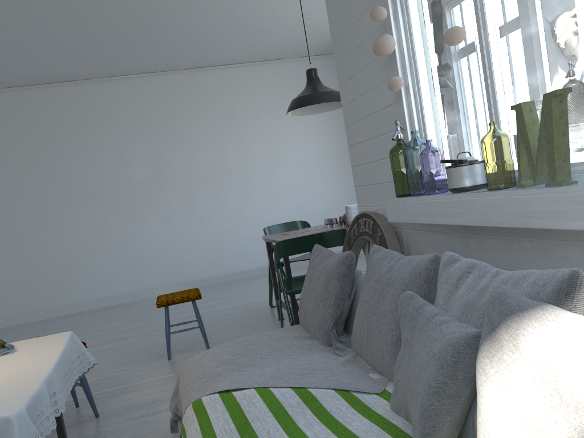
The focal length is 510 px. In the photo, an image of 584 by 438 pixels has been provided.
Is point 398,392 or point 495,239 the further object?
point 495,239

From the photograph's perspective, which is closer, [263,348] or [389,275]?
[389,275]

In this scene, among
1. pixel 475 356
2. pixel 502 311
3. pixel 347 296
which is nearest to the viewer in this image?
pixel 502 311

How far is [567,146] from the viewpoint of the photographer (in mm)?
1654

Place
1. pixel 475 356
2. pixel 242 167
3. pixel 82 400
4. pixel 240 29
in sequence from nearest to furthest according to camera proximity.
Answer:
1. pixel 475 356
2. pixel 82 400
3. pixel 240 29
4. pixel 242 167

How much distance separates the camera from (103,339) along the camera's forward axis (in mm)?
6006

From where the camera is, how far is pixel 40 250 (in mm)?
8061

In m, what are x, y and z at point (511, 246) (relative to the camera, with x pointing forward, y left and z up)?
(2.12, -0.92, -0.08)

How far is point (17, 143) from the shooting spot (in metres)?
7.93

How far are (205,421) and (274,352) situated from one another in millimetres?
613

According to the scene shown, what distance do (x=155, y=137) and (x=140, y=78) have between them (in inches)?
38.9

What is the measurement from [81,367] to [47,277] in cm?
565

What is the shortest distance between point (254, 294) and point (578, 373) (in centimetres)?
629

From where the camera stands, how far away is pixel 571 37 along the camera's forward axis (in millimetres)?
1725

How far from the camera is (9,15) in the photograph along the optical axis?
17.5 feet

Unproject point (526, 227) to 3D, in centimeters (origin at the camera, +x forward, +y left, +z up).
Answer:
(177, -82, 0)

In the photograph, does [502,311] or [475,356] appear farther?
[475,356]

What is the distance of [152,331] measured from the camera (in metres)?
5.99

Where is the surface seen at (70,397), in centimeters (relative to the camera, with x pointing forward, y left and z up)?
(411, 180, -138)

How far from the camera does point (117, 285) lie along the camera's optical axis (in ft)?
27.4

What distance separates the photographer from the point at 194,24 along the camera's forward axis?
651 centimetres

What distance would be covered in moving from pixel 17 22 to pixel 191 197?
12.3 feet

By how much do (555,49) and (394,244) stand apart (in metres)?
1.48
